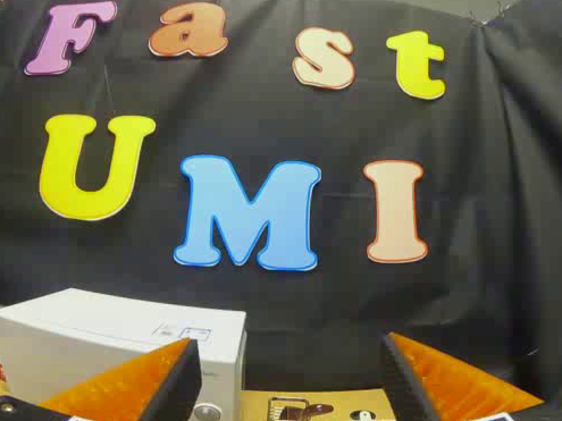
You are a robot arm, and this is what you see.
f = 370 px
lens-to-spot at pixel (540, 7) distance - 68.8 cm.
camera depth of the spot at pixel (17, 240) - 79.0 cm.
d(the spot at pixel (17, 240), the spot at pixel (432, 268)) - 111.5 cm.
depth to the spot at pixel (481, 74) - 96.6 cm.
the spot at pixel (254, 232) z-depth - 88.0 cm.
